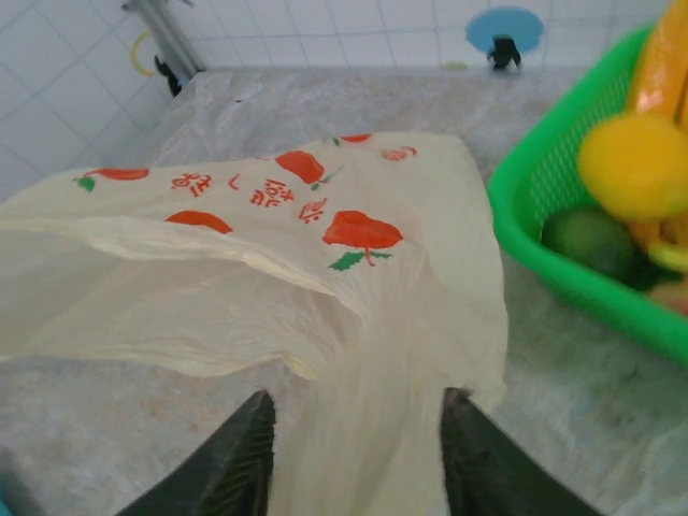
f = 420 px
1. Report the point-to-point distance between the spot at [187, 100] and the spot at [348, 90]. Report lengths in m.
About 0.307 metres
2. Say which is more distant from the camera: the spot at [195, 178] or the spot at [305, 87].
The spot at [305, 87]
3. Quick one: depth of the spot at [479, 131] (m)?
About 0.456 metres
4. Measure the straight-line distance from the spot at [195, 178] to the spot at [228, 146]. Report lengths in m.
About 0.327 metres
5. So how far away from us is the spot at [348, 90] in this picture (m)?
About 0.575 metres
6. Please tell me the depth of the spot at [228, 146] as seen from the camera. Report lengths in m.
About 0.593 metres
